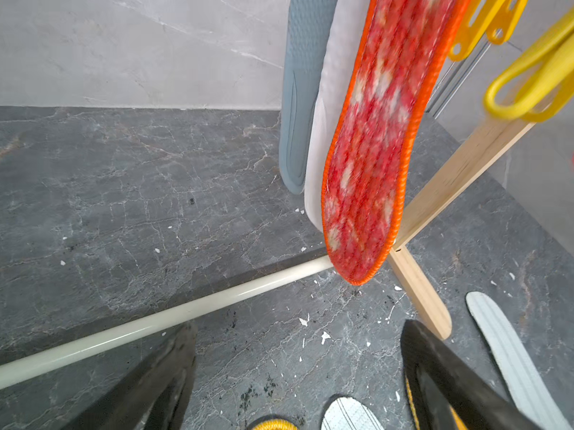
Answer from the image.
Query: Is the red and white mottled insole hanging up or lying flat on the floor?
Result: It is hanging up, with its rounded end pointing down.
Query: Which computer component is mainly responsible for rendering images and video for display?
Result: The graphics processing unit, or GPU, is mainly responsible for rendering images and video.
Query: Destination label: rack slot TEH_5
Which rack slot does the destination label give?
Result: The destination label gives rack slot TEH_5.
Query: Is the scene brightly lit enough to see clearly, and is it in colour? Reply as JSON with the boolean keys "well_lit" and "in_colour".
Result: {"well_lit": true, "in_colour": true}
Query: Is the point at (472,247) in excess of 0.1 meters from the lens?
Result: yes
Query: How far into the scene is the red-white mottled insole located at (370,149), counting from the camera?
Result: 0.158 meters
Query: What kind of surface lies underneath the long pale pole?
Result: The pole is lying on a dark grey, marble-patterned floor.
Query: The white insole located at (320,149) is how far from the camera?
Result: 0.202 meters
Query: Report the depth value at the point at (186,266).
Result: 0.248 meters
